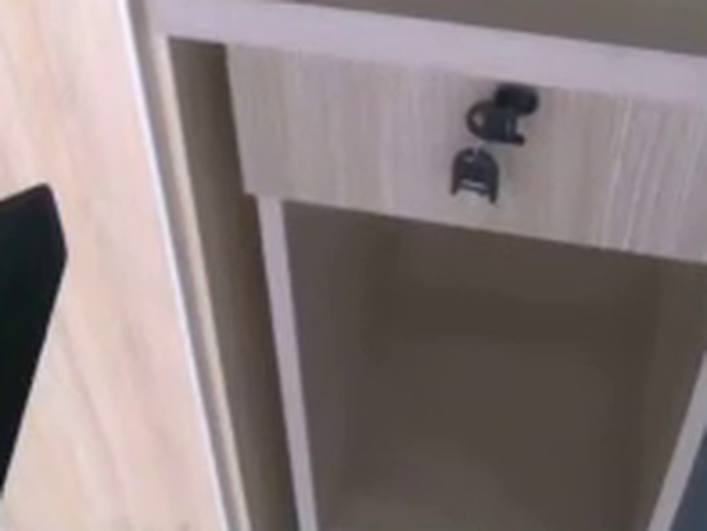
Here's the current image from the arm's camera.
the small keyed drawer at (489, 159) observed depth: 22 inches
